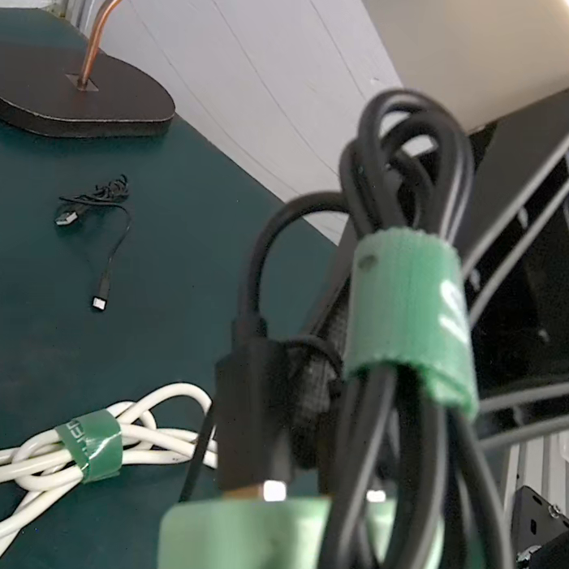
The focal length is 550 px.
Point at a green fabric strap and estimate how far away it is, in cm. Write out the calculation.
Position in the image: (409, 304)
Edges: (349, 315), (467, 326)
Span in pixels = √((467 − 349)² + (326 − 315)²) = 119 px
Actual span ≈ 1.6 cm
Depth = focal length × actual span / span in pixels = 550 × 1.6 / 119 = 7.4 cm
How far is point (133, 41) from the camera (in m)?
0.708
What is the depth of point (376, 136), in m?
0.088
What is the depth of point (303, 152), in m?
0.683
